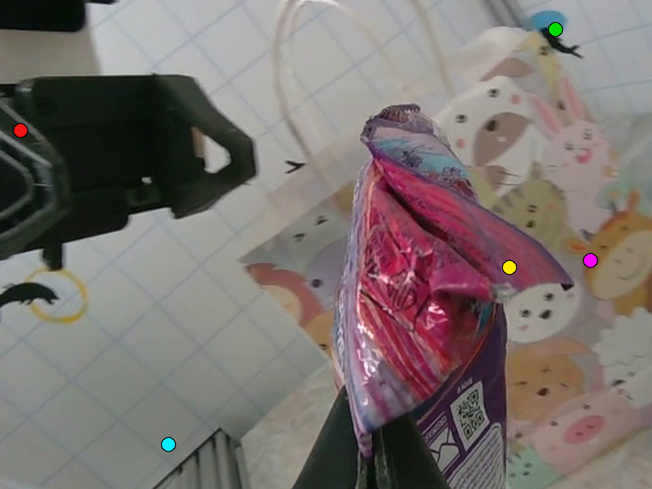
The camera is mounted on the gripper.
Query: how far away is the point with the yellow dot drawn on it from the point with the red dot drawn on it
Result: 6.0 in
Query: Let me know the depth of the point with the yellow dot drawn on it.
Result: 3.3 in
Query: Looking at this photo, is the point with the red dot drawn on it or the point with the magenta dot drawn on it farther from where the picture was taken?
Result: the point with the magenta dot drawn on it
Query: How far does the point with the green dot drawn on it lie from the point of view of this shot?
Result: 28.8 in
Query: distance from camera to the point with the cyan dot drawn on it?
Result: 29.7 in
